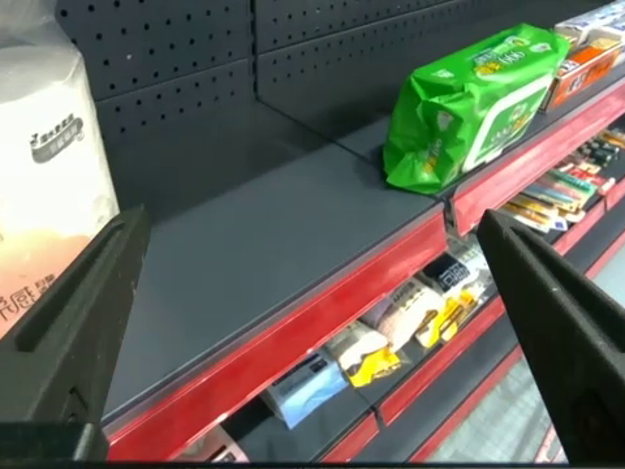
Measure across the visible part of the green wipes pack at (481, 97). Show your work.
Actual span: about 20.8 cm
Opposite edges: (384, 155), (568, 47)
Apparent span = sqrt((568 - 384)^2 + (155 - 47)^2) = 213 px
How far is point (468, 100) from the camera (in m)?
0.339
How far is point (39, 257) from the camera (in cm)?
29.4
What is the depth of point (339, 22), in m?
0.634
